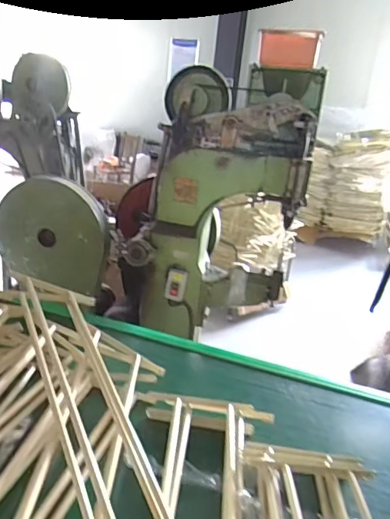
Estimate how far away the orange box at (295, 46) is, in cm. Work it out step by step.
Endpoints: (258, 47), (320, 49)
Physical size ≈ 21.4 cm
Apparent size = √((320 - 258)² + (49 - 47)²) = 62 px
Focal length ≈ 470 px
Distance from the camera = focal length × physical size / apparent size = 470 × 21.4 / 62 = 162.2 cm
